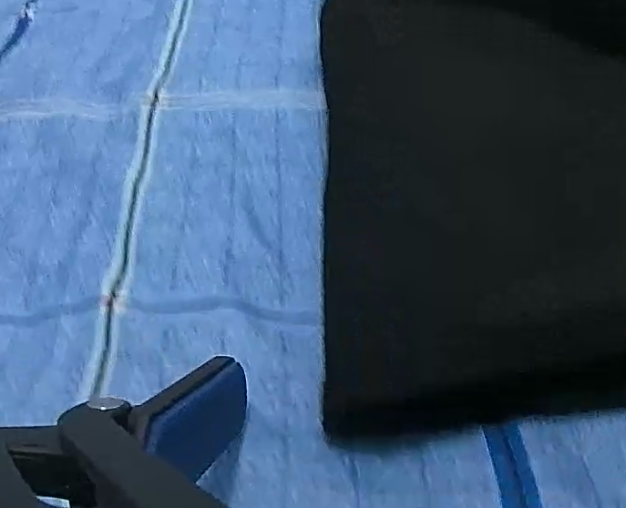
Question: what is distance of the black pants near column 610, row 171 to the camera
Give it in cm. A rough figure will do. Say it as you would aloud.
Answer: twenty-one centimetres

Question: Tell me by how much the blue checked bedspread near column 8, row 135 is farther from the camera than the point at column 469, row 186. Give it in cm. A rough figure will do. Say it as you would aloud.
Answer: seven centimetres

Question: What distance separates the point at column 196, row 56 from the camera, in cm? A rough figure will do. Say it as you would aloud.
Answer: thirty centimetres

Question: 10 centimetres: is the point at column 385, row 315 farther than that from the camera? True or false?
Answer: true

